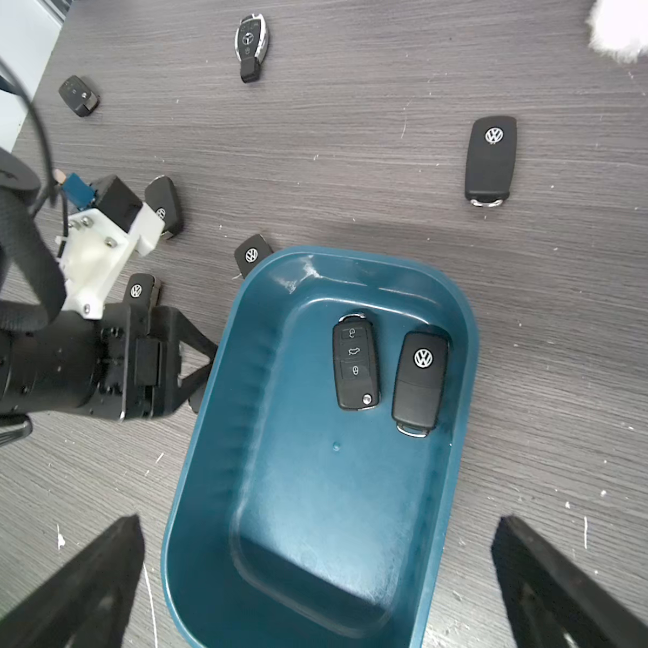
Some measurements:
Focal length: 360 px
The sideways correction needed to align the end effector with the car key at pixel x=357, y=381 is 1.9 centimetres to the right.
Looking through the camera, the car key at pixel x=357, y=381 is about 26.7 centimetres away.
